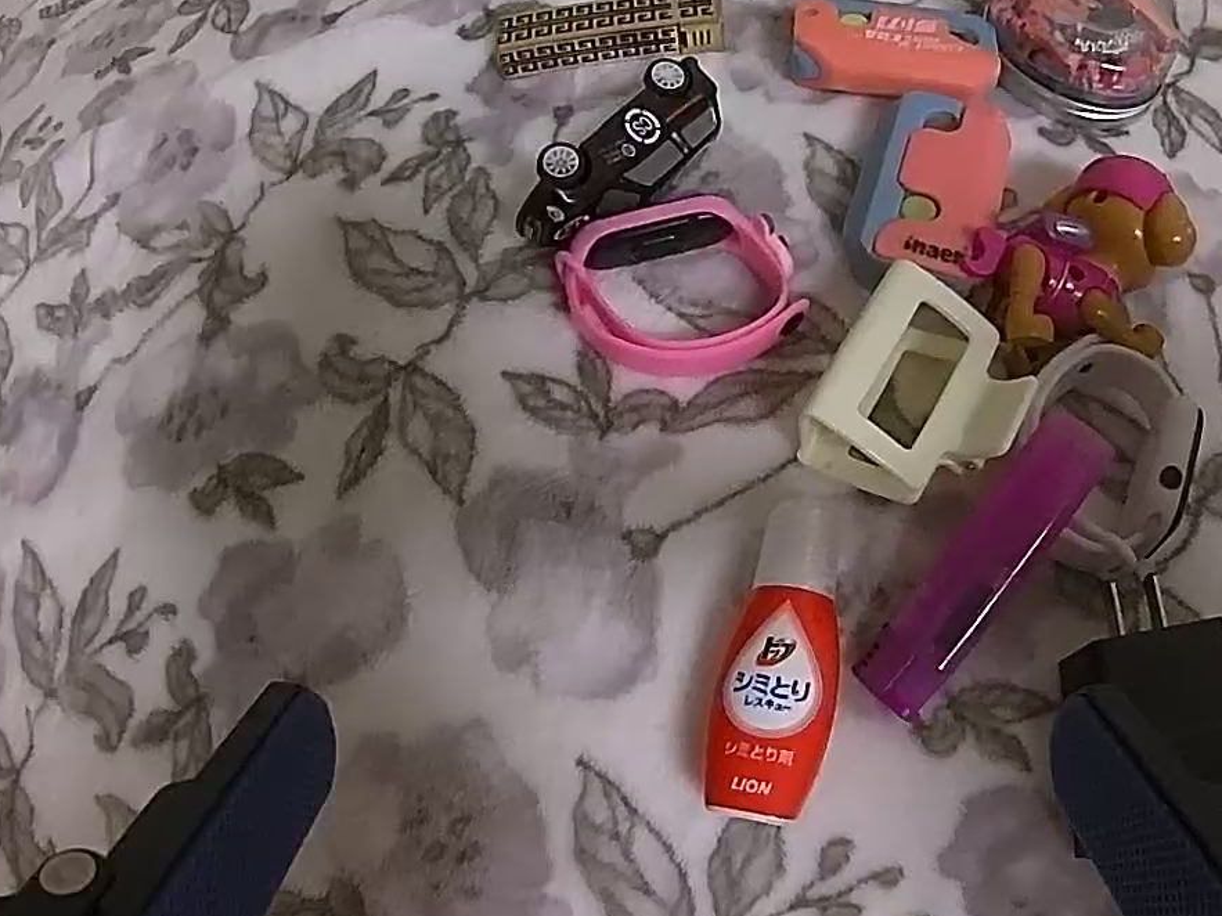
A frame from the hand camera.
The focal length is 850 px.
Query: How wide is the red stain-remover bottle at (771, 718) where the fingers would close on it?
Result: Around 2.6 cm.
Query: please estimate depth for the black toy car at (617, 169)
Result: Around 22.8 cm.
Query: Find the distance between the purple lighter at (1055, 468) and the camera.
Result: Around 18.5 cm.
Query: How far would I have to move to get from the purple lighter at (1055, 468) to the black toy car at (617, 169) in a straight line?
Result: Around 14.0 cm.
